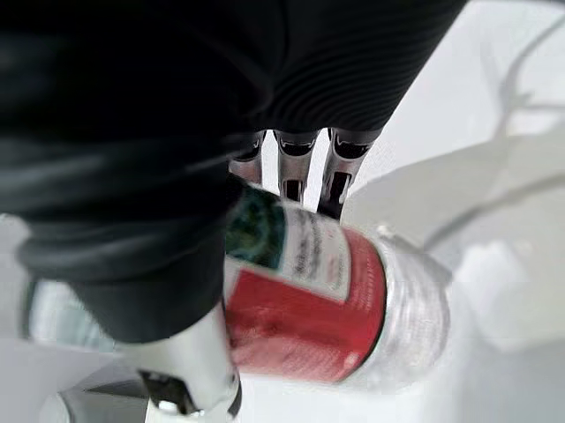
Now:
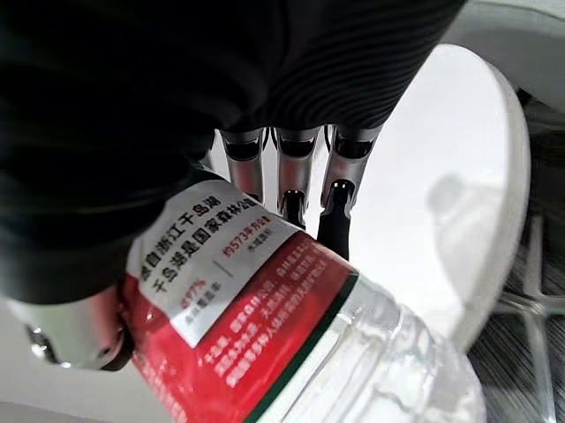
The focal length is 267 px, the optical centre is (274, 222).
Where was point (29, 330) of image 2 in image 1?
on the gripper
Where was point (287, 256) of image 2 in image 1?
moved
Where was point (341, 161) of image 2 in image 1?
on the gripper
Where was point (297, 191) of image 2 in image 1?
moved
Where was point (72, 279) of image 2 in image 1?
on the gripper
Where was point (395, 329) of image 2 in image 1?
moved
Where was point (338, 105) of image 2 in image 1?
on the gripper
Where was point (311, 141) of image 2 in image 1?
on the gripper
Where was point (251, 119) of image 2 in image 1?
on the gripper
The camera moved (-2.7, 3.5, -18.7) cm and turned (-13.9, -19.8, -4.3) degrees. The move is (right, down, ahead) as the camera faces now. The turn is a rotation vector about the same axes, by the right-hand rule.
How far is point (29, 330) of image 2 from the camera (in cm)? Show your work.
Same point in image 1: it moves with the camera, so can't triangulate
Depth ≈ 6.9 cm
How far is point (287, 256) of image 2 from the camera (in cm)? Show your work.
Same point in image 1: it moved, so can't triangulate
Depth ≈ 7.8 cm
